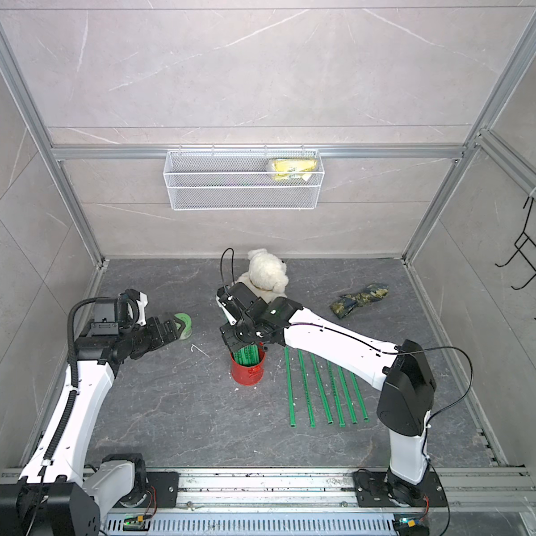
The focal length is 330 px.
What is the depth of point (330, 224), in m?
1.15
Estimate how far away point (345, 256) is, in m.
1.25
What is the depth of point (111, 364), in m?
0.54
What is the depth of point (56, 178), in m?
0.98
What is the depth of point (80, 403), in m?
0.47
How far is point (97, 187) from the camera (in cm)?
104.2
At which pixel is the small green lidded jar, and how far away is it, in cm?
(184, 317), 100.2 cm
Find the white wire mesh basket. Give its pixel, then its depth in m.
(288, 179), 0.908 m
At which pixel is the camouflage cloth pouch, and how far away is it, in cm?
(341, 308), 106.7 cm
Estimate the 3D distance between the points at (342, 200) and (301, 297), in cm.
35.0
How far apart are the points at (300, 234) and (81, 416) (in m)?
0.95
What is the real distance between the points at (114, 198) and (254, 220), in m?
0.47
